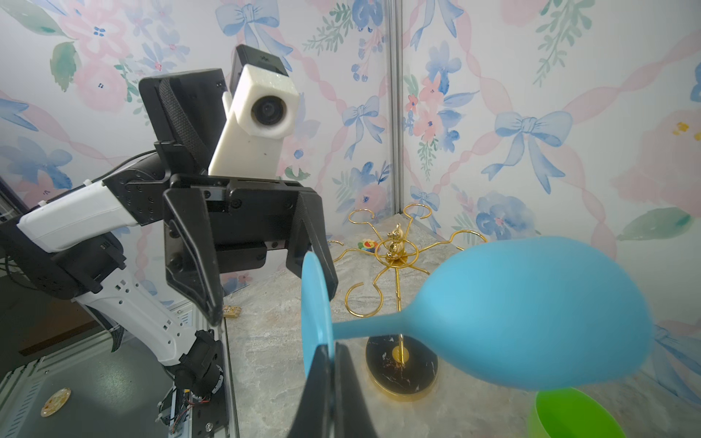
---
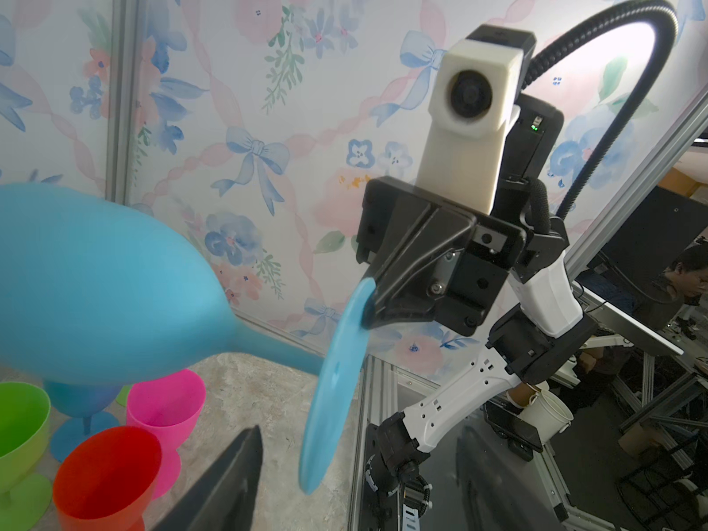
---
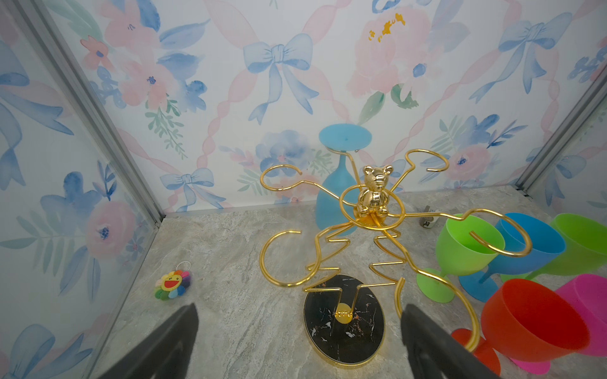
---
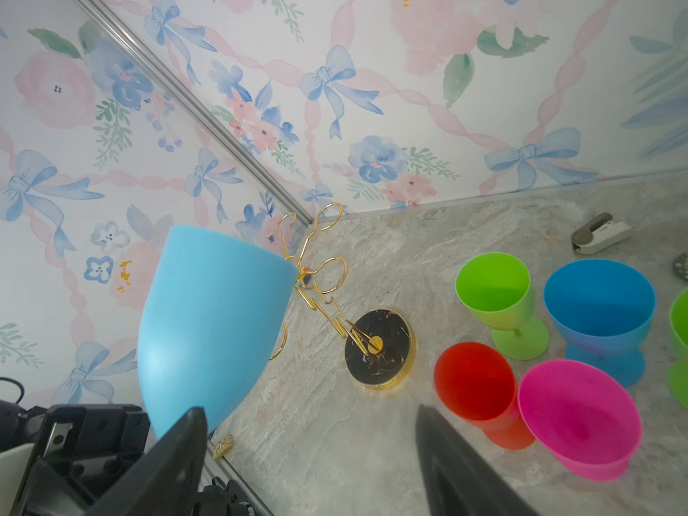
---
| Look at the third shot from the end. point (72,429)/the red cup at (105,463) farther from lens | point (72,429) |
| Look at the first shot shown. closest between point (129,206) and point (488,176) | point (129,206) |
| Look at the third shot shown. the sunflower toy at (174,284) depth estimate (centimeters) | 45.8 |
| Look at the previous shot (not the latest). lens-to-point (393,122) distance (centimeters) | 56.0 |
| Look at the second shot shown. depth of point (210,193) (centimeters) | 71.9 |
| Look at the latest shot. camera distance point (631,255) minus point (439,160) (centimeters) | -18.9 |
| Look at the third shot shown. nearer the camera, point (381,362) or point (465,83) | point (381,362) |
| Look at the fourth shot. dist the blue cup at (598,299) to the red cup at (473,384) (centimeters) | 16.7 |
